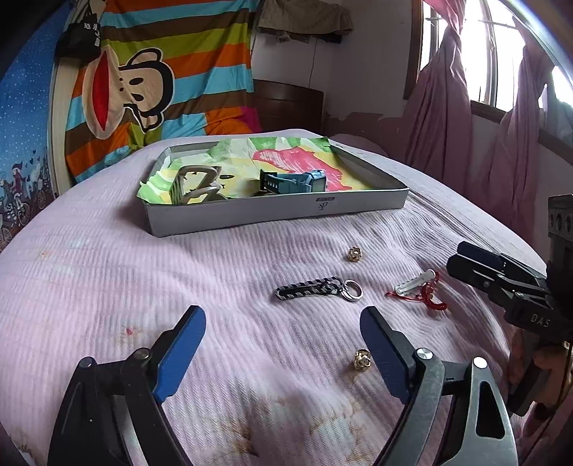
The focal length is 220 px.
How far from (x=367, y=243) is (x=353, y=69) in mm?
1746

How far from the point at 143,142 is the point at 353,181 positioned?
48.84 inches

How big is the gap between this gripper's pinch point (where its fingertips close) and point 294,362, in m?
0.037

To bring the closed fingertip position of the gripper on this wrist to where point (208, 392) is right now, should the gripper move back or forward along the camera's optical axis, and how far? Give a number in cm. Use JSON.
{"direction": "back", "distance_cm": 4.6}

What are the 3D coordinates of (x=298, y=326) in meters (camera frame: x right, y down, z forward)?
(0.011, 0.054, 0.149)

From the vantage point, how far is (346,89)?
4.394 feet

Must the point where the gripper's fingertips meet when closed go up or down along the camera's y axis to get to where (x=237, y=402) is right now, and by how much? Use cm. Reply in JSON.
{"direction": "down", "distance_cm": 3.7}

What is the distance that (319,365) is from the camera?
0.127 metres

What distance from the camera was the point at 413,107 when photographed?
0.831 metres

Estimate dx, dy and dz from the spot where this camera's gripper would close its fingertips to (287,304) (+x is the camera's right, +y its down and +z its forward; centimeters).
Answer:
(0.3, 0.7, 3.7)

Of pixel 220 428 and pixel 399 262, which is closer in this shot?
pixel 220 428

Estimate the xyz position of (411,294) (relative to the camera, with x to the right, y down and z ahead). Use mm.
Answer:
(127, 44, 189)

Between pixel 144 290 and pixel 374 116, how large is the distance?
1.532 meters

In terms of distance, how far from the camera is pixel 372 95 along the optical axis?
1128 millimetres

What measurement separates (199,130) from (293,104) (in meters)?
0.841

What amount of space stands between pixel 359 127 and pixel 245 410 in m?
1.648

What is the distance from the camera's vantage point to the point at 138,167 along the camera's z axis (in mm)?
280

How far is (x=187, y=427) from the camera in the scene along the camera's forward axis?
67 millimetres

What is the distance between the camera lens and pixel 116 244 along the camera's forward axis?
14.5 centimetres

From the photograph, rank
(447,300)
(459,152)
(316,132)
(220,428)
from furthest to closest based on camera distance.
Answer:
(316,132), (459,152), (447,300), (220,428)

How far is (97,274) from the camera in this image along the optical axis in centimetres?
11.6

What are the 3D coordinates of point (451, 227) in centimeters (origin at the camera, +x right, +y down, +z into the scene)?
(25.7, -3.5, 26.3)

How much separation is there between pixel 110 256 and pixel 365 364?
19.9 cm

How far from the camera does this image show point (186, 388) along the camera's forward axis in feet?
0.271

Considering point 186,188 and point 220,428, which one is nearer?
point 220,428

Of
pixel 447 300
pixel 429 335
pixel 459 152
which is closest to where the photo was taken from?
pixel 429 335
